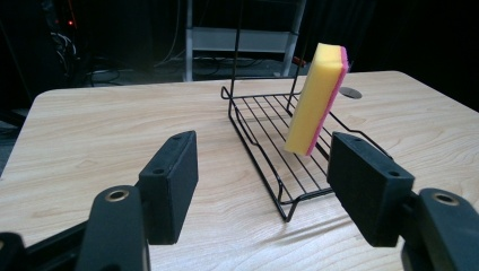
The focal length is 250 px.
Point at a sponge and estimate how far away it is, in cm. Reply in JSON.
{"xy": [316, 98], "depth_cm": 23.8}
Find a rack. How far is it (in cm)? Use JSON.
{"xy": [271, 130], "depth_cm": 37.2}
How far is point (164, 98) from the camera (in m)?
0.401
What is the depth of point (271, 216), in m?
0.257
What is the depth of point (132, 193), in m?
0.066
